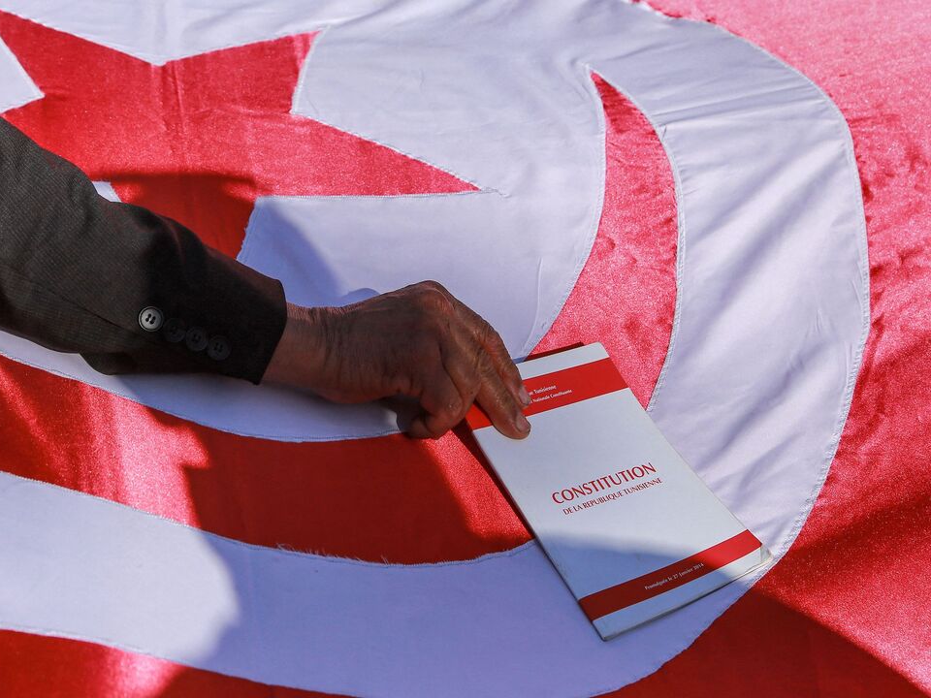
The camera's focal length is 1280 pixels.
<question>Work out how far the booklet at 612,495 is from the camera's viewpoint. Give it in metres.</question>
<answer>0.741</answer>
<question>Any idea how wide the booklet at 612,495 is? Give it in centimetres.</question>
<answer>9.4</answer>
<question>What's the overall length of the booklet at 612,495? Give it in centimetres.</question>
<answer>16.8</answer>
